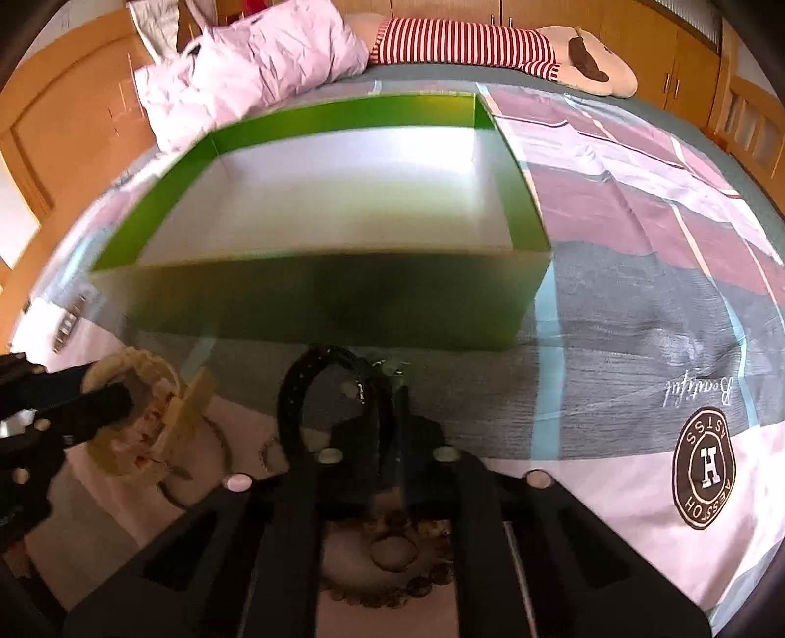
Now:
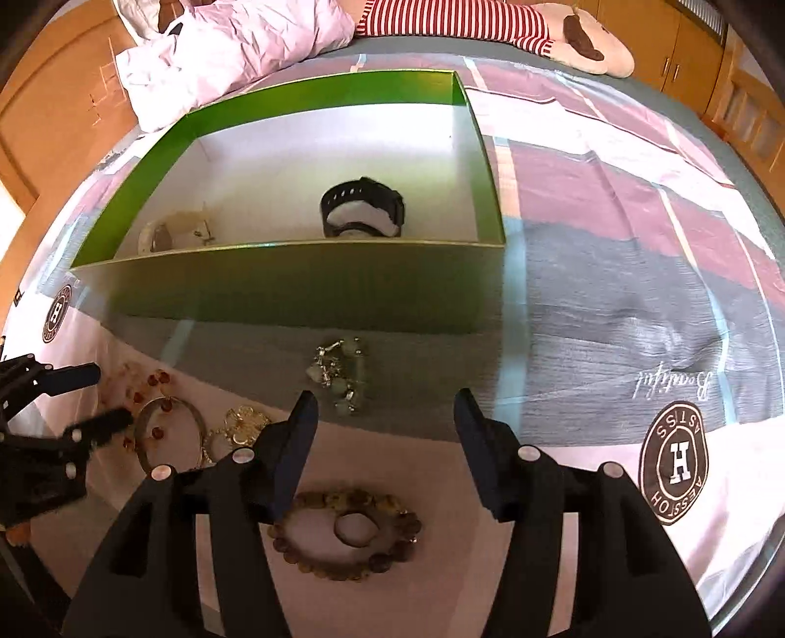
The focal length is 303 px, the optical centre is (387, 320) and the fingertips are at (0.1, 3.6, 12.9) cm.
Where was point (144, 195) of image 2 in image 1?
[166, 208]
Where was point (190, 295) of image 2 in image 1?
[213, 309]
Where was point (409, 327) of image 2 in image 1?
[447, 344]
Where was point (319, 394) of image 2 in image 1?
[355, 411]
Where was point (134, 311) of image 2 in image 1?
[152, 326]
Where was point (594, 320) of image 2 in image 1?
[623, 333]
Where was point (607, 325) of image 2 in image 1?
[635, 337]
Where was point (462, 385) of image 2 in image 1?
[502, 401]
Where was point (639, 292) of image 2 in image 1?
[661, 304]
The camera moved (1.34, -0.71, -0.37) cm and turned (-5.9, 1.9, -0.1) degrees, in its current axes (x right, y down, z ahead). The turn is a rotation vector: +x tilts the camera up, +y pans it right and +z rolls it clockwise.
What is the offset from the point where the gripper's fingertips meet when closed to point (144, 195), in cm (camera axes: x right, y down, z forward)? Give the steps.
Match in image 1: (166, 208)
Lens distortion: too large to triangulate
Estimated depth ≈ 18.5 cm
Right of the camera ≈ -21.5 cm
Down from the camera ≈ -11.0 cm
Offset = (right, down, depth) - fingertips = (-21.5, -11.0, 18.5) - (0.1, 3.6, 12.9) = (-21.6, -14.6, 5.6) cm
Between the fingers? no
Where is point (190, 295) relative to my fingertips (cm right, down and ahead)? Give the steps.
Match in image 1: (213, 309)
Lens distortion: too large to triangulate
Estimated depth ≈ 13.9 cm
Right of the camera ≈ -10.8 cm
Down from the camera ≈ -1.4 cm
Offset = (right, down, depth) - fingertips = (-10.8, -1.4, 13.9) - (0.1, 3.6, 12.9) = (-10.9, -5.0, 1.0) cm
Between the fingers? no
